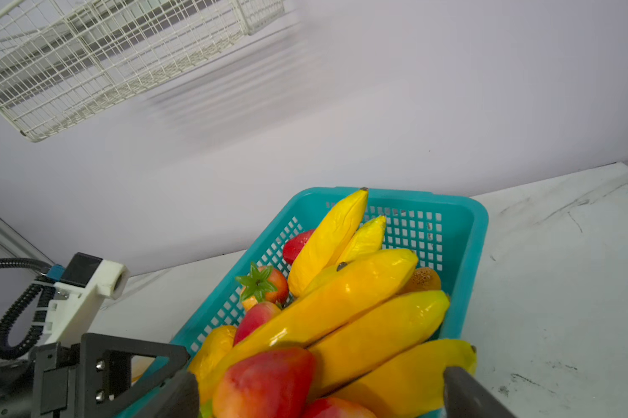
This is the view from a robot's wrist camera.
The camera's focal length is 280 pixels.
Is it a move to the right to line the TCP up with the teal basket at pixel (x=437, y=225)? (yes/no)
yes
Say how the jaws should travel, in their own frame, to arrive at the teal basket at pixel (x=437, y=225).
14.4 centimetres right, 6.5 centimetres down, 22.7 centimetres forward
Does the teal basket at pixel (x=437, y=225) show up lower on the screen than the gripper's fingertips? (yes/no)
no
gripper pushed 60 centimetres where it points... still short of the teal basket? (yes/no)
no
